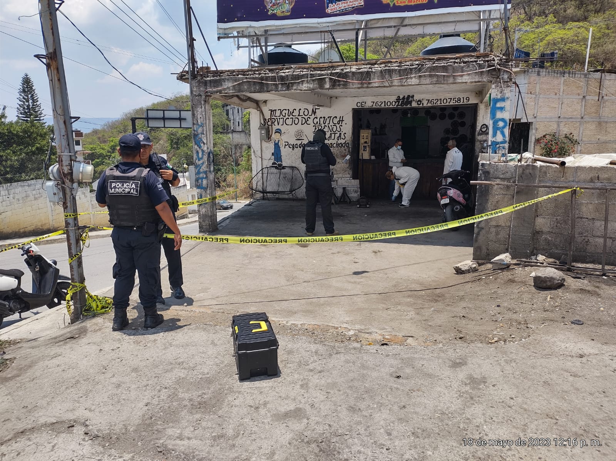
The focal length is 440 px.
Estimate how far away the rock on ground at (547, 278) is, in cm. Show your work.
Opposite edges: (532, 278), (565, 278)
Physical span ≈ 35.1 cm
Span in the image = 565 - 532 = 33 px
Distance = focal length × physical span / span in the image = 440 × 35.1 / 33 = 468.0 cm
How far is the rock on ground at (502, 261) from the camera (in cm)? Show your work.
Opposite edges: (491, 261), (511, 261)
Physical span ≈ 25.4 cm
Span in the image = 511 - 491 = 20 px
Distance = focal length × physical span / span in the image = 440 × 25.4 / 20 = 558.8 cm
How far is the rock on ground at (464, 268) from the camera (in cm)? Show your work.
Opposite edges: (454, 270), (477, 264)
Physical span ≈ 32.1 cm
Span in the image = √((477 - 454)² + (270 - 264)²) = 24 px
Distance = focal length × physical span / span in the image = 440 × 32.1 / 24 = 588.5 cm
